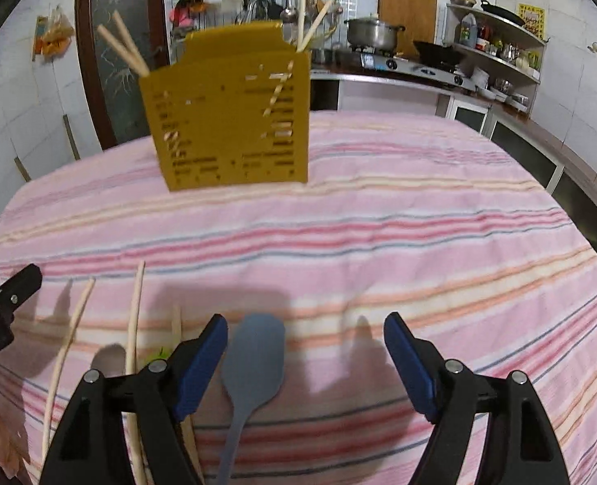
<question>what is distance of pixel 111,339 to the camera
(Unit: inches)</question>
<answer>5.1 inches.</answer>
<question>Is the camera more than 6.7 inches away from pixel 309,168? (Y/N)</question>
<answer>Y.</answer>
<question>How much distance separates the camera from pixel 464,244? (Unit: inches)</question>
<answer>7.2 inches.</answer>
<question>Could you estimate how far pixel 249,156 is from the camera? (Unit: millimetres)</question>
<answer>226 millimetres.</answer>
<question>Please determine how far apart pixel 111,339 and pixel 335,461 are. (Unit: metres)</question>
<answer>0.158 metres.</answer>
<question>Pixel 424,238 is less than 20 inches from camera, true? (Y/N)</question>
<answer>Y.</answer>
